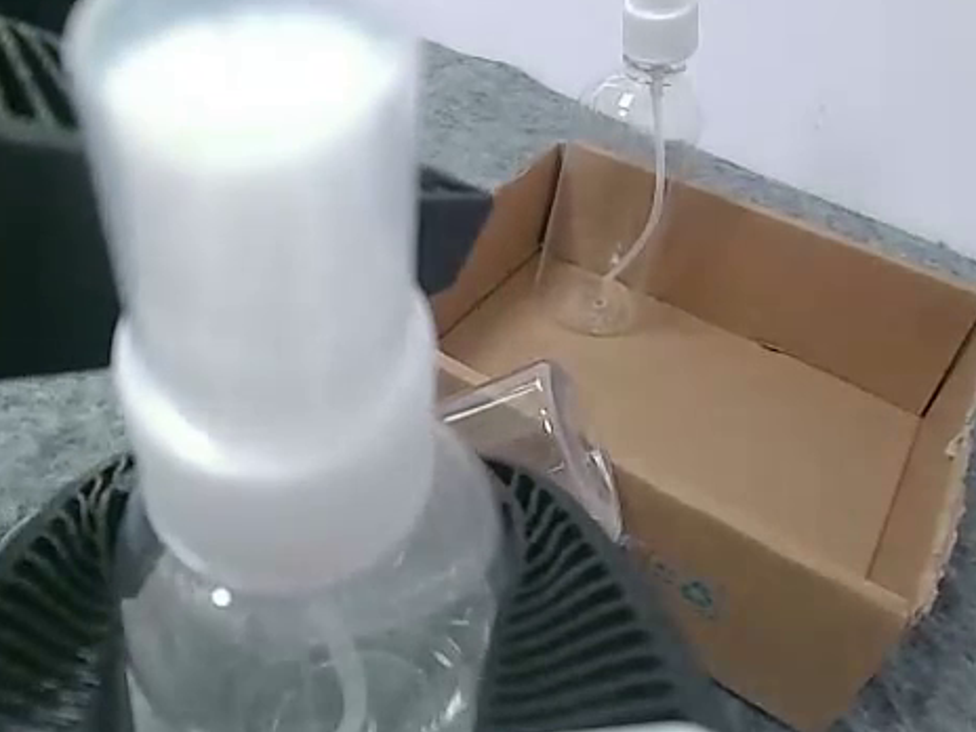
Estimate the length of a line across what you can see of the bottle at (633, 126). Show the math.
Actual size ≈ 4.4 cm
Opposite edges: (587, 115), (695, 143)
Size in pixels = √((695 − 587)² + (143 − 115)²) = 112 px
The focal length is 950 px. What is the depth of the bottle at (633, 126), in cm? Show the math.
Depth = focal length × actual size / size in pixels = 950 × 4.4 / 112 = 37.3 cm
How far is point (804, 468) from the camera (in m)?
0.363
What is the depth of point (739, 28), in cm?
52.5
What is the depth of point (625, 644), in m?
0.088
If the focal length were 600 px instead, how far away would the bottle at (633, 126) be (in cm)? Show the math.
Depth = focal length × actual size / size in pixels = 600 × 4.4 / 112 = 23.6 cm
